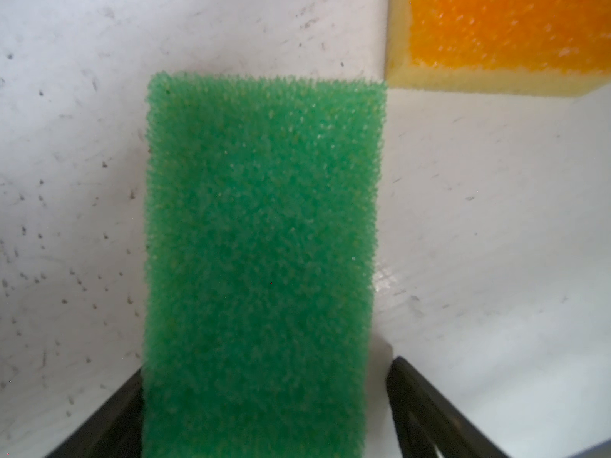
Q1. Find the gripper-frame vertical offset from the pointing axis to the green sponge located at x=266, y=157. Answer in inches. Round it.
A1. Up: 3 in.

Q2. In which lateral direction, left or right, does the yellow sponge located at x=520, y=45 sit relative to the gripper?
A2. Right.

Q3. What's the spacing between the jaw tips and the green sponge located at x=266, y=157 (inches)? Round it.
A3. 3 in.

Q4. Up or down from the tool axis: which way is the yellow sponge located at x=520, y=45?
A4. Up.

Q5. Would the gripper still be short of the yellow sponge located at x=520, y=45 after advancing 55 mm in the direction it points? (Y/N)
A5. N.

